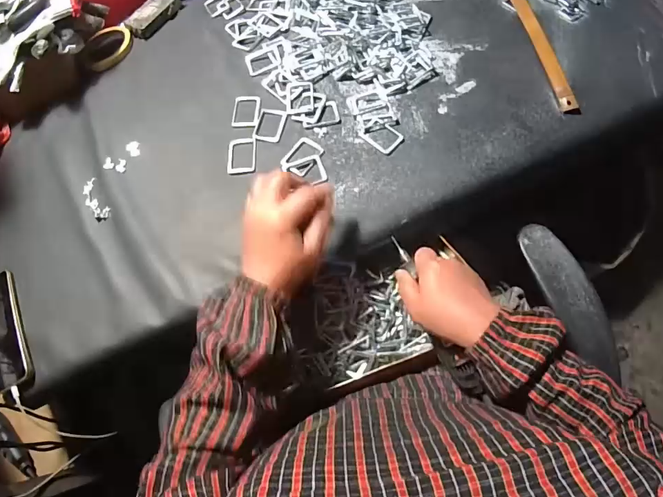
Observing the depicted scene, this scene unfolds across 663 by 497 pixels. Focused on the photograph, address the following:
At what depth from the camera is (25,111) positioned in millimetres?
521

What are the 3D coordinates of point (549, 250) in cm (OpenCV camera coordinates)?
(28.2, 0.2, 50.2)

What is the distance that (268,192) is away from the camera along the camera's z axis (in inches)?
16.17

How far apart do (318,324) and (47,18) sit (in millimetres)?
581

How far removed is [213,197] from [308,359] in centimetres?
23.0

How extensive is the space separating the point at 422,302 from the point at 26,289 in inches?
20.09

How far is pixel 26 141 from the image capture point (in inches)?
21.08

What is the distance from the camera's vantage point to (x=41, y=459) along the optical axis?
0.585m

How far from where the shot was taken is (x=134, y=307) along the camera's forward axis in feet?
1.533

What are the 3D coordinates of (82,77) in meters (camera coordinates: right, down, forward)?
(-0.413, -0.280, 0.574)

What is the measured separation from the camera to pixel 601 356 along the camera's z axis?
0.471m

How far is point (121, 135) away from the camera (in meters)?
0.539

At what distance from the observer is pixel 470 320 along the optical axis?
38.1cm

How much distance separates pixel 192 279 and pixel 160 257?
53mm

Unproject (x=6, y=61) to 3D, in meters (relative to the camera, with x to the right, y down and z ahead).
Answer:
(-0.490, -0.276, 0.450)

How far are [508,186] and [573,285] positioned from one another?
0.733m

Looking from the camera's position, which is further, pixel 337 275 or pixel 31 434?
pixel 31 434

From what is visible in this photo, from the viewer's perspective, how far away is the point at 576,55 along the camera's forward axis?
1.849 feet

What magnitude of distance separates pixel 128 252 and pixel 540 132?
563 millimetres
